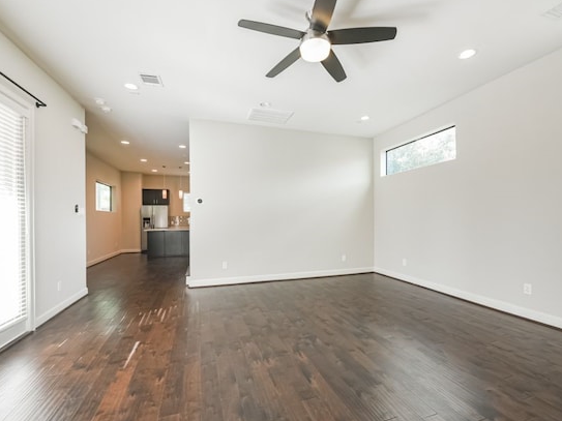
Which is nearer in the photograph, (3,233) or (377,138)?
(3,233)

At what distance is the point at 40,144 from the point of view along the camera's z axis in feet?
10.1

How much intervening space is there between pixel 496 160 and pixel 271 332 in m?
3.45

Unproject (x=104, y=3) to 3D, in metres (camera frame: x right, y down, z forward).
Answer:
(-1.38, -1.62, 2.15)

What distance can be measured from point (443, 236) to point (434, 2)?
305 cm

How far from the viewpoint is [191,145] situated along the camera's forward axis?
4.54m

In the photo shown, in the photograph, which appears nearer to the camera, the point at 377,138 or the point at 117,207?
the point at 377,138

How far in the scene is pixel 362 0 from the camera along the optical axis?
6.71 ft

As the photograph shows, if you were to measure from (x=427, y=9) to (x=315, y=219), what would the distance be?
361cm

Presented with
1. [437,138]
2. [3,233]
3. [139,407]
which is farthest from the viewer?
[437,138]

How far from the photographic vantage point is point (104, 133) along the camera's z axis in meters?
5.41

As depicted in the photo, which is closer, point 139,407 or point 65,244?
point 139,407

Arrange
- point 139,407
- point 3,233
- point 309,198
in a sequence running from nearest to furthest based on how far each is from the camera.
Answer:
1. point 139,407
2. point 3,233
3. point 309,198

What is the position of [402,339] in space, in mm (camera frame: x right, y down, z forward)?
(1166, 1241, 2435)

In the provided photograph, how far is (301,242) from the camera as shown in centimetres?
508

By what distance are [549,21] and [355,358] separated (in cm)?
337

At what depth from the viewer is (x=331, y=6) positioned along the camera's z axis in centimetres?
183

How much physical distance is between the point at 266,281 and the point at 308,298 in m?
1.21

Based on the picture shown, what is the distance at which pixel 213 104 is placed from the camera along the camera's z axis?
13.2 feet

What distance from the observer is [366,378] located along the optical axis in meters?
1.86

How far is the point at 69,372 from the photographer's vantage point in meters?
2.04

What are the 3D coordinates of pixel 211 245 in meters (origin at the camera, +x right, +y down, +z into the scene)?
(-1.19, 0.61, 4.60)

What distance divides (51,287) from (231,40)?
135 inches
